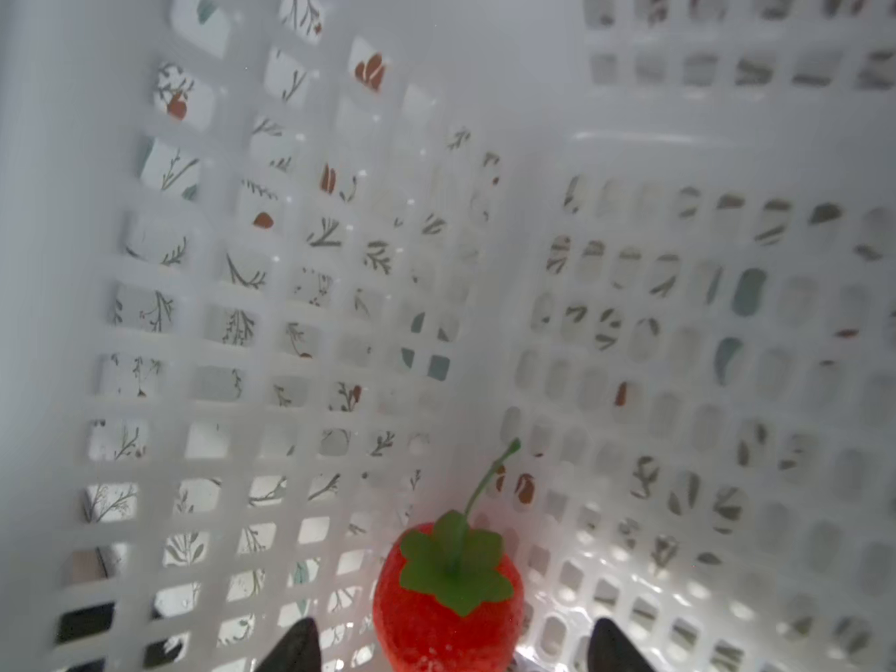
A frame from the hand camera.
To grasp the white basket seen at (11, 343), the jaws have to slide left.
Viewed through the wrist-mounted camera, the white basket seen at (11, 343) is displaced vertically from the gripper's boresight by 66 mm up.
In this image, the depth of the white basket seen at (11, 343) is roughly 61 mm.
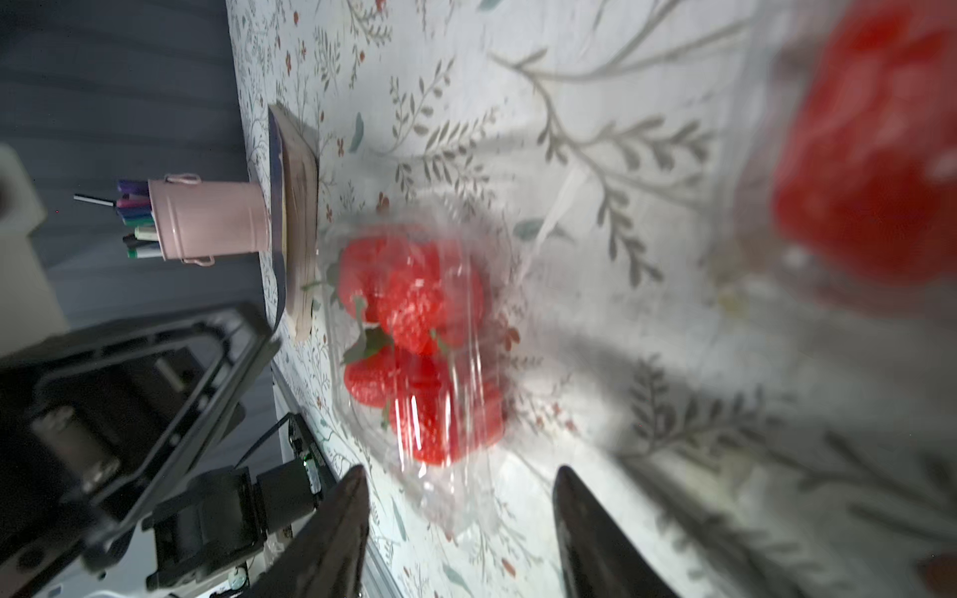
To grasp the book seen at (298, 223), the jaws have to slide left.
Viewed through the wrist-mounted camera, the book seen at (298, 223) is displaced vertically from the gripper's boresight by 12 mm up.
In this image, the depth of the book seen at (298, 223) is roughly 282 mm.
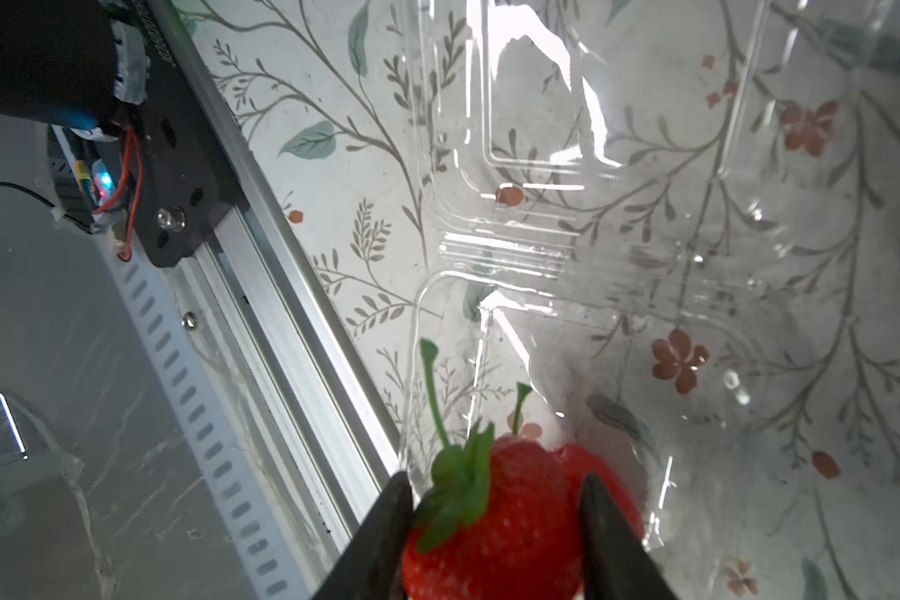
In this image, the depth of the strawberry seen at (502, 540) is roughly 76 mm.
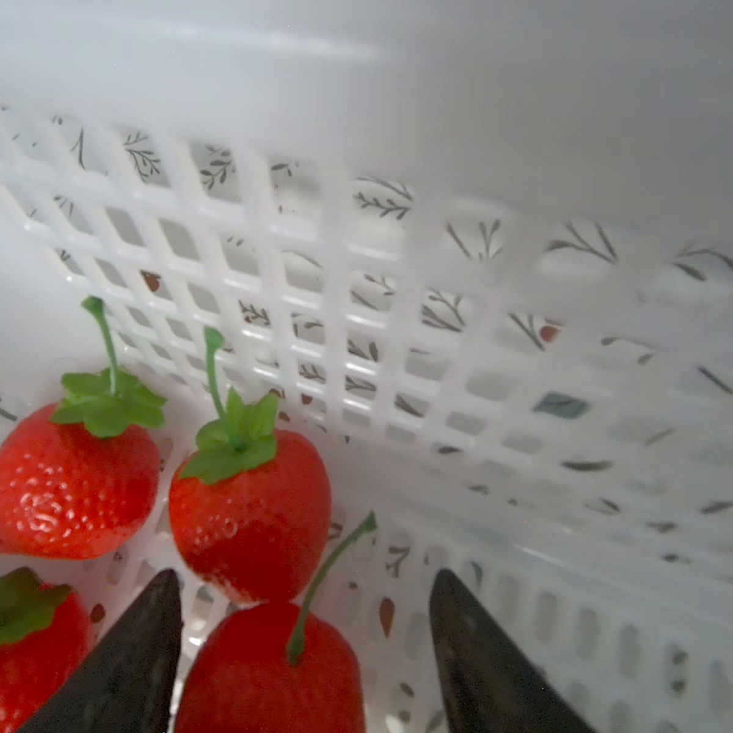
In this image, the depth of the white basket seen at (312, 286) is roughly 75 mm.
